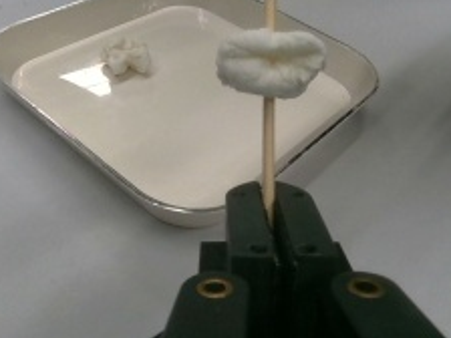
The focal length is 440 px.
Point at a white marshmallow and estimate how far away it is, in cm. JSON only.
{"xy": [270, 61], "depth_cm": 9.8}
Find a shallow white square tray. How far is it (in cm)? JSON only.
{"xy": [164, 127], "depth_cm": 19.9}
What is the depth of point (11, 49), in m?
0.21
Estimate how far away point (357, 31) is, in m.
0.29
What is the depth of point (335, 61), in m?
0.24
